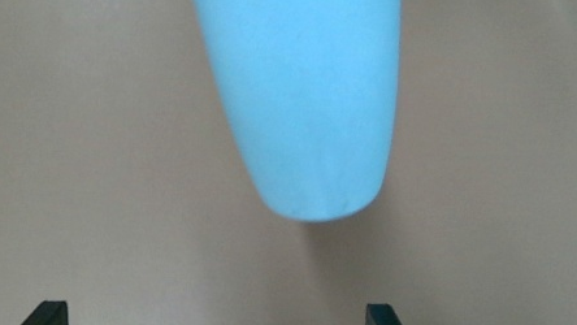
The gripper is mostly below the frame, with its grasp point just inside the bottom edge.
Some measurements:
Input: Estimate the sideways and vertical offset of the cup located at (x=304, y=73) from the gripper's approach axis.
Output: 1.2 inches to the right, then 3.1 inches up.
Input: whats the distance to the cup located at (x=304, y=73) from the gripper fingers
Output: 3.6 inches.
